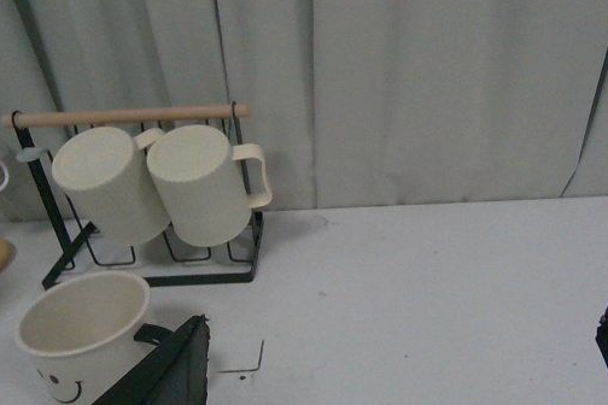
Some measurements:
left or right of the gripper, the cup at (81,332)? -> I'd say left.
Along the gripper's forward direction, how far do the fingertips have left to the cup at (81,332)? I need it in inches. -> Approx. 8.4 inches.
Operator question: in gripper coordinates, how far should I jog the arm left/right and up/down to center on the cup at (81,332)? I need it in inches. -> Shift 8.9 inches left and 8.4 inches down.
